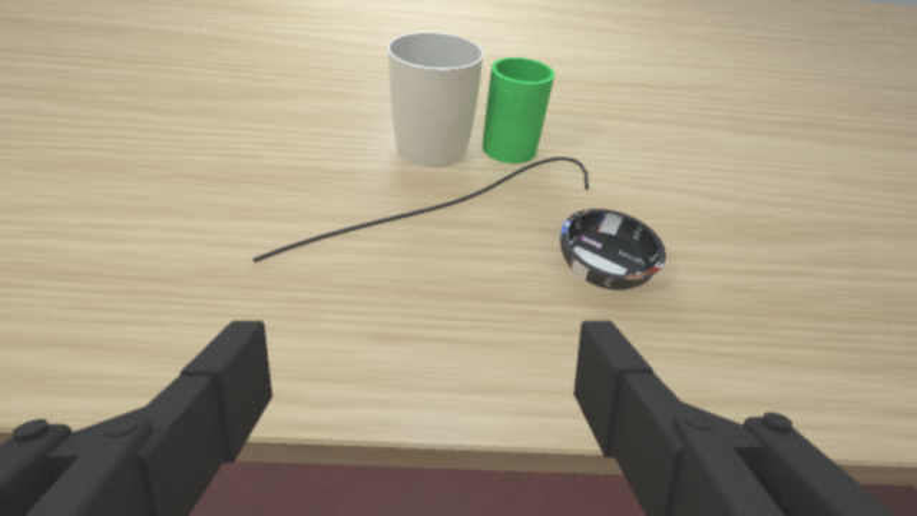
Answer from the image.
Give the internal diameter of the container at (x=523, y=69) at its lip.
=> 4.9 centimeters.
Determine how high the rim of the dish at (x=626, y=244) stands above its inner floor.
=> 1.6 centimeters.
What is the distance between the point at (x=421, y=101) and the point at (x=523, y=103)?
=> 8.9 centimeters.
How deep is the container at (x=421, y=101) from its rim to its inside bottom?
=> 9.0 centimeters.
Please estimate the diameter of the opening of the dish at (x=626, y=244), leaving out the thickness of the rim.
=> 6.9 centimeters.
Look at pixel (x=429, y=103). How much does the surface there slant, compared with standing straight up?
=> 2 degrees.
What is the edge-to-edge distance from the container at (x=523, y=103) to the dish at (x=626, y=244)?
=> 9.8 centimeters.
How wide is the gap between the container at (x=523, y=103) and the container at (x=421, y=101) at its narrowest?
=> 1.0 centimeters.
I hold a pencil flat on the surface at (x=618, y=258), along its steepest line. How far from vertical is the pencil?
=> 90 degrees.
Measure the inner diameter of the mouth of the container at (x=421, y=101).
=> 7.7 centimeters.
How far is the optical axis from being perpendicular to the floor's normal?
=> 44 degrees.
